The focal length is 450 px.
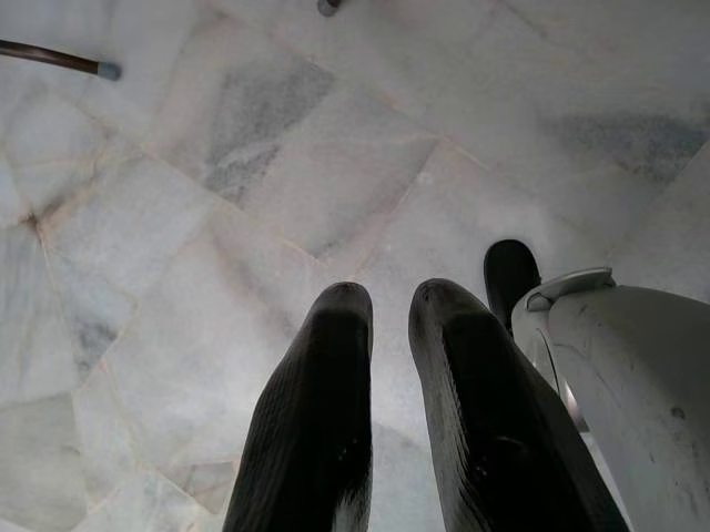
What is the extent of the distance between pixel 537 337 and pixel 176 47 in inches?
28.96

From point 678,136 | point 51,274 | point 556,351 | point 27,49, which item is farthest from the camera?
point 51,274

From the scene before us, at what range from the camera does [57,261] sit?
0.812 metres

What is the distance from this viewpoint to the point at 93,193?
0.789 metres

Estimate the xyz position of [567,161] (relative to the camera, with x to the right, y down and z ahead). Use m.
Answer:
(0.287, -0.140, 0.609)

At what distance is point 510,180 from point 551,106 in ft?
0.366

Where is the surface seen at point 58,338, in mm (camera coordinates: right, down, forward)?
(-550, 138, 819)

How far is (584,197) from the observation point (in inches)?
23.89

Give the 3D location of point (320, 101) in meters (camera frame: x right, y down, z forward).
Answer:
(-0.057, -0.247, 0.681)

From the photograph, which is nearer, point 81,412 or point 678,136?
point 678,136

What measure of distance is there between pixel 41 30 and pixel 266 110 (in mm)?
497

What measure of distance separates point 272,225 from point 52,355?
50.1 centimetres

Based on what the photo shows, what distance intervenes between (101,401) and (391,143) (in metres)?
0.680

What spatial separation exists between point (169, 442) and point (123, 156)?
1.648 ft

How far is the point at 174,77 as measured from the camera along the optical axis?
2.431ft

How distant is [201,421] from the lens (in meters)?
0.757

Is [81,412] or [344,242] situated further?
[81,412]

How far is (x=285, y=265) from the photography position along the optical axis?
70.6 cm

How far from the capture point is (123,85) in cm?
77.1

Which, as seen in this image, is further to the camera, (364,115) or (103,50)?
(103,50)

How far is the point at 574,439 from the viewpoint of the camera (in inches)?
2.93

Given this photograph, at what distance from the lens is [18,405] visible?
0.848m

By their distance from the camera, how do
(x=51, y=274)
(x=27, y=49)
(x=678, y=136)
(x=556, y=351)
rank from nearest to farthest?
(x=556, y=351) → (x=678, y=136) → (x=27, y=49) → (x=51, y=274)
